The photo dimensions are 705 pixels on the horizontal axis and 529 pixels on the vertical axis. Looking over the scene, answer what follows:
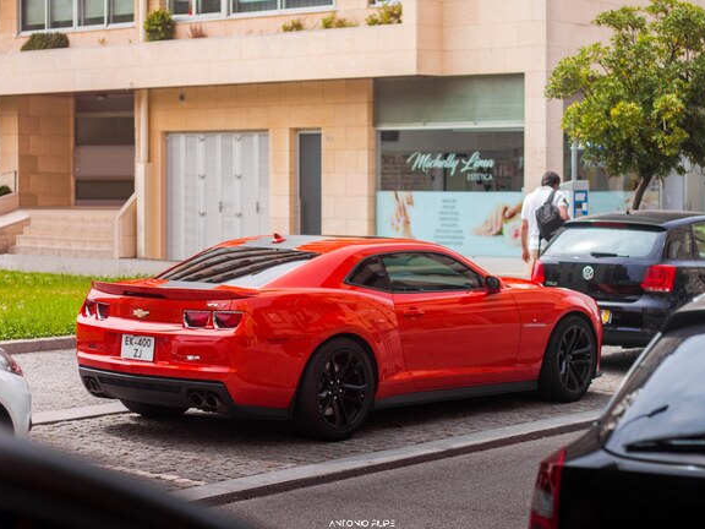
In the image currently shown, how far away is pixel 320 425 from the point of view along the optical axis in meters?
12.0

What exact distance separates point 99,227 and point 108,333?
31.6 meters

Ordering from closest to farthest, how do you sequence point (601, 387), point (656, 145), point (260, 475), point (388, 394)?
point (260, 475)
point (388, 394)
point (601, 387)
point (656, 145)

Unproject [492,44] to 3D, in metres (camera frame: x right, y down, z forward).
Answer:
(2.65, -4.16, 34.62)

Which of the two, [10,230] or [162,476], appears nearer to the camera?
[162,476]

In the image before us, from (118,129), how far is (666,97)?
25.6 metres

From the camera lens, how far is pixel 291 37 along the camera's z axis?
122ft

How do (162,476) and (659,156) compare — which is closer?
(162,476)

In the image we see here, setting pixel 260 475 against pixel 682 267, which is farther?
pixel 682 267

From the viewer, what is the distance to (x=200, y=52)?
3907 cm

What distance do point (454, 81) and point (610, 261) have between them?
731 inches

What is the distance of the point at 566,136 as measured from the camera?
34.3 metres

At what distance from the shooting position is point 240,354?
11584 millimetres

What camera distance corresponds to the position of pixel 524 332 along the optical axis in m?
14.2

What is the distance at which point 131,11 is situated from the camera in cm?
4310

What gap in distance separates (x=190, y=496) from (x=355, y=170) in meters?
27.3

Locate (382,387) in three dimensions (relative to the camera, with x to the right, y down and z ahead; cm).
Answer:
(21, 85, 1264)

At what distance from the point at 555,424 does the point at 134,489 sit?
462 inches

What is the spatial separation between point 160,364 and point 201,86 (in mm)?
28622

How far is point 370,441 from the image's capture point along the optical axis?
12.5 m

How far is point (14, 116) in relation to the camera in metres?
47.1

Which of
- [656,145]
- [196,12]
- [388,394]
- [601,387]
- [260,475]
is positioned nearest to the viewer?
[260,475]

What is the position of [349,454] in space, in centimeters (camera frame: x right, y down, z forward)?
(-2, 122, 1171)
